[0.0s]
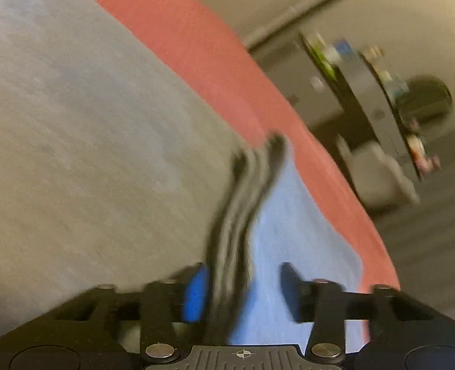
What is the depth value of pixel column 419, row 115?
Estimated at 1.68 meters.
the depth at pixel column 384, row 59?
I'd say 1.51 meters.
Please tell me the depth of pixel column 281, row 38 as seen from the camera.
1.44 meters, roughly.
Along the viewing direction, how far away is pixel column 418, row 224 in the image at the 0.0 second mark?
Close to 1.49 meters.
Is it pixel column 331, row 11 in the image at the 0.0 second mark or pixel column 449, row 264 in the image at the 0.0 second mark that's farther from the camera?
That would be pixel column 331, row 11 in the image at the 0.0 second mark.
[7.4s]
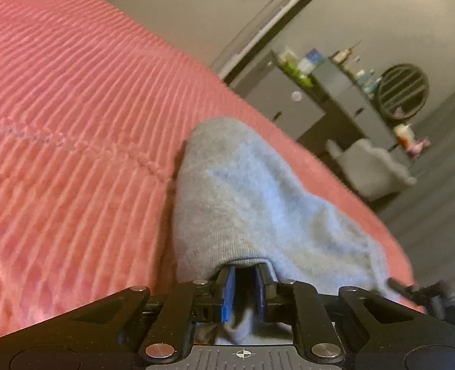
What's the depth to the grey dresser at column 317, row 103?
Somewhere near 1.41 meters.
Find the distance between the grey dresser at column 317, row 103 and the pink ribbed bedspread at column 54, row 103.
I'd say 1.40 meters.
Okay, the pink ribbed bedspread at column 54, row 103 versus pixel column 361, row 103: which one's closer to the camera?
It looks like the pink ribbed bedspread at column 54, row 103 is nearer.
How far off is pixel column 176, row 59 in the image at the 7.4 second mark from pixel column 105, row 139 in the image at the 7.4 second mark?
Best guess: 0.29 meters.
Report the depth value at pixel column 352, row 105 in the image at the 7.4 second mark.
Looks like 1.40 meters.
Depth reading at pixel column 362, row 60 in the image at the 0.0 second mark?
Depth: 1.41 meters.
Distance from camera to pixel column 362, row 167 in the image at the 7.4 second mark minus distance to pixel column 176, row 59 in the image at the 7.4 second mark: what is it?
0.93 meters farther.
